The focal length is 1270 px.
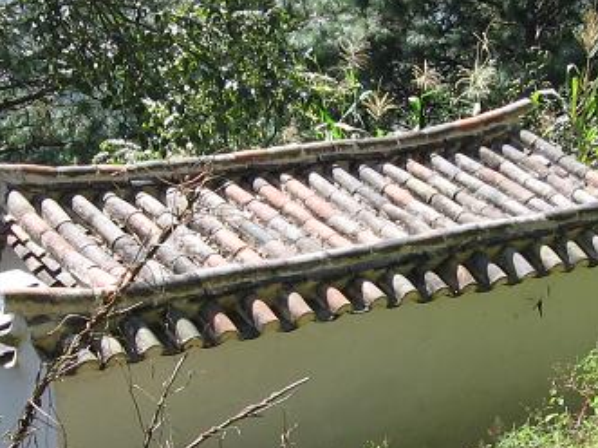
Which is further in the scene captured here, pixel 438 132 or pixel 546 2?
pixel 546 2

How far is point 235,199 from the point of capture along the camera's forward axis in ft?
28.4

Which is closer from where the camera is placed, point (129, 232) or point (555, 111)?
point (129, 232)

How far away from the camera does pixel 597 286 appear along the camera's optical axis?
8.86 meters

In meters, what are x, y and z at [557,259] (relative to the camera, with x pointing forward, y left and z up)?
(8.30, -1.69, -0.23)

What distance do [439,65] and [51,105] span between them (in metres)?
6.54

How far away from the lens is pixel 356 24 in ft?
69.4

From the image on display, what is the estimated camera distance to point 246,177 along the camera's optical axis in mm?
8989

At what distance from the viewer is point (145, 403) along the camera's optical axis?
7066mm

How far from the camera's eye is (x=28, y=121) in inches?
719

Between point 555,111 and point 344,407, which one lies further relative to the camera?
point 555,111

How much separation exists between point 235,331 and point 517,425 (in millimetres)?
2252

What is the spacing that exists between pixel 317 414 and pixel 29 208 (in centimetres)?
223

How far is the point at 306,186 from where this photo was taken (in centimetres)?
899

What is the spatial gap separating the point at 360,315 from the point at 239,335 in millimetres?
998

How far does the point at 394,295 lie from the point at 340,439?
959mm

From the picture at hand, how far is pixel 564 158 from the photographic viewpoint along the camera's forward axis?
9975 mm

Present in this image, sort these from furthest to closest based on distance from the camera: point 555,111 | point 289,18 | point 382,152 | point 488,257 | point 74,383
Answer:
point 555,111
point 289,18
point 382,152
point 488,257
point 74,383

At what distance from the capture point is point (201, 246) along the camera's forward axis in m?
7.86

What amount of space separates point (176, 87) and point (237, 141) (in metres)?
0.97

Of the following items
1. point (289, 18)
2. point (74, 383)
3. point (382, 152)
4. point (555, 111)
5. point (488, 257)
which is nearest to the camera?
point (74, 383)

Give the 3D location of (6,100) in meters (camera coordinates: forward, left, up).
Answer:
(17.43, 3.99, 1.68)

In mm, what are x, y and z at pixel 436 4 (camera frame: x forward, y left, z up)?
(21005, -2264, 3615)
